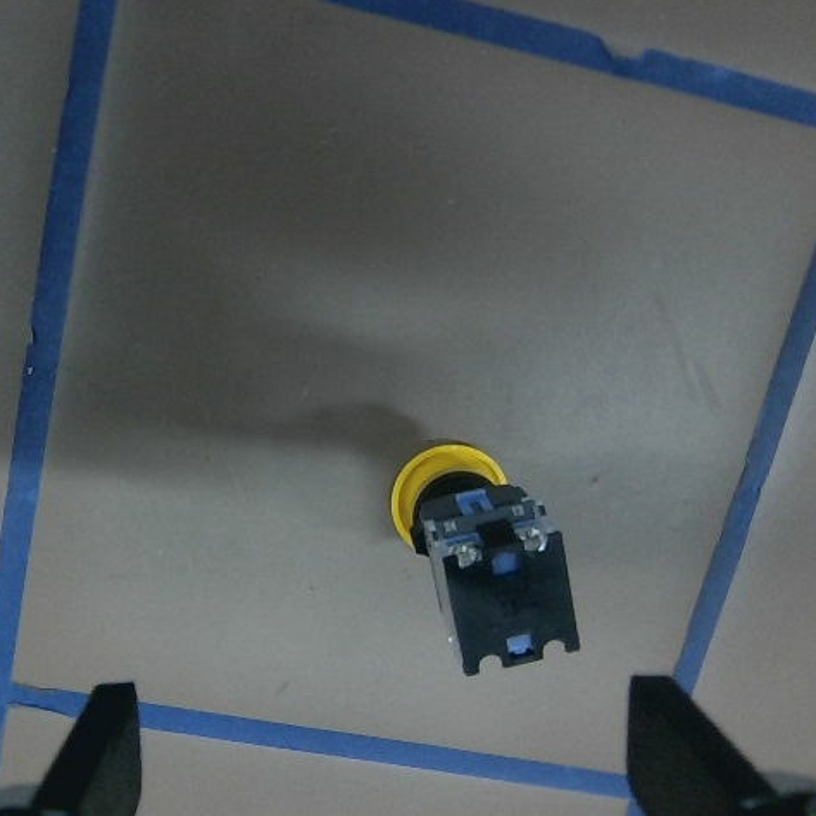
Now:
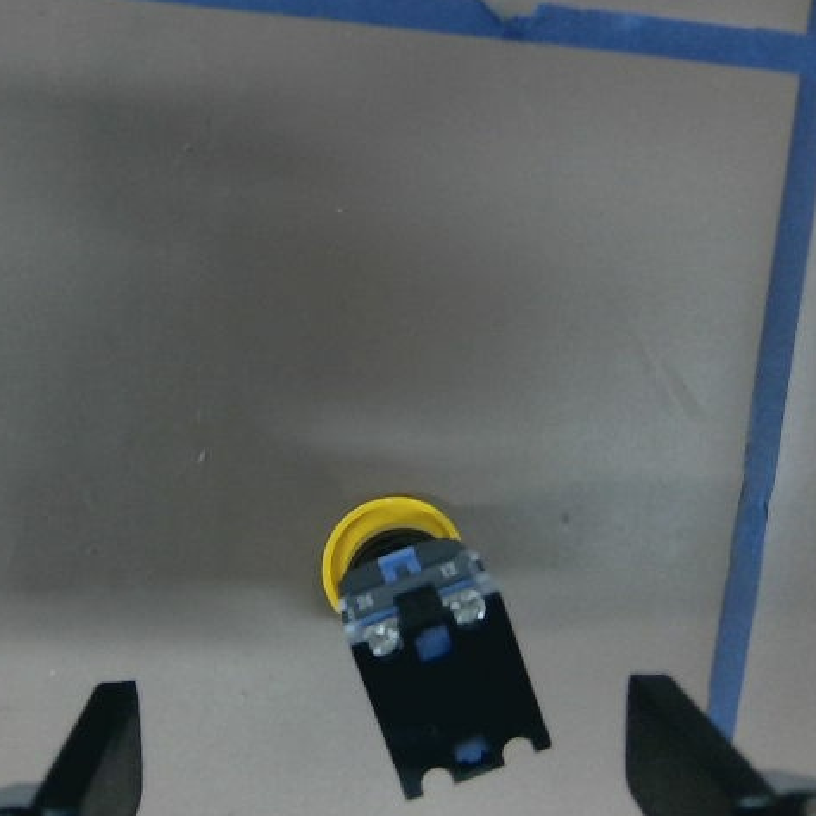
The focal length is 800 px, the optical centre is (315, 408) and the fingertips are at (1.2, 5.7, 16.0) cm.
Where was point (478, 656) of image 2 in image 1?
[536, 577]
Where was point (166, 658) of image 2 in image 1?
[252, 551]
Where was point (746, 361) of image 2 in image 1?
[764, 369]
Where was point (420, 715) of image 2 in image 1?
[485, 614]
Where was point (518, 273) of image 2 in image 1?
[590, 274]
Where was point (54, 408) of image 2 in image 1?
[188, 337]
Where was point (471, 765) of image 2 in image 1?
[518, 655]
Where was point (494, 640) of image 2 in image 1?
[551, 567]
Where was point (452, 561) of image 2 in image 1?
[521, 504]
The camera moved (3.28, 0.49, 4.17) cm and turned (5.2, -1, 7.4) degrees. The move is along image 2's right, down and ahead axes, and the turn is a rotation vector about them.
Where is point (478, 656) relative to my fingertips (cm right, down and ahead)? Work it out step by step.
Same point in image 1: (536, 577)
Lens distortion: small
Without the rotation = (536, 577) rotated by (-5.2, 1, -7.4) degrees = (581, 623)
Shift in x = 581 − 478 = 103 px
Pixels from centre = 581 − 315 = 266 px
Depth = (focal length × move right − pixels from centre × move ahead) / shift = (800 × 3.28 − 266 × 4.17) / 103 = (2624 − 1109.22) / 103 = 1514.78 / 103 = 14.7 cm
Right of the camera = (x − centre x) × depth / focal length = (478 − 315) × 14.7 / 800 = 3.0 cm
Down from the camera = (y − centre y) × depth / focal length = (656 − 408) × 14.7 / 800 = 4.6 cm
Offset = (right, down, depth) − fingertips = (3.0, 4.6, 14.7) − (1.2, 5.7, 16.0) = (1.8, -1.1, -1.3) cm
Would closing now pinch that exact spot? maybe
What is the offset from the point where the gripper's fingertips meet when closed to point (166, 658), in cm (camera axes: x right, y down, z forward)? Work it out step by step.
Same point in image 1: (252, 551)
Lens distortion: small
Without the rotation = (252, 551) rotated by (-5.2, 1, -7.4) degrees = (289, 633)
Shift in x = 289 − 166 = 123 px
Pixels from centre = 289 − 315 = -26 px
Depth = (focal length × move right − pixels from centre × move ahead) / shift = (800 × 3.28 − (-26) × 4.17) / 123 = (2624 − (-108.42)) / 123 = 2732.42 / 123 = 22.2 cm
Right of the camera = (x − centre x) × depth / focal length = (166 − 315) × 22.2 / 800 = -4.1 cm
Down from the camera = (y − centre y) × depth / focal length = (658 − 408) × 22.2 / 800 = 6.9 cm
Offset = (right, down, depth) − fingertips = (-4.1, 6.9, 22.2) − (1.2, 5.7, 16.0) = (-5.3, 1.2, 6.2) cm
Would closing now pinch that exact spot? no
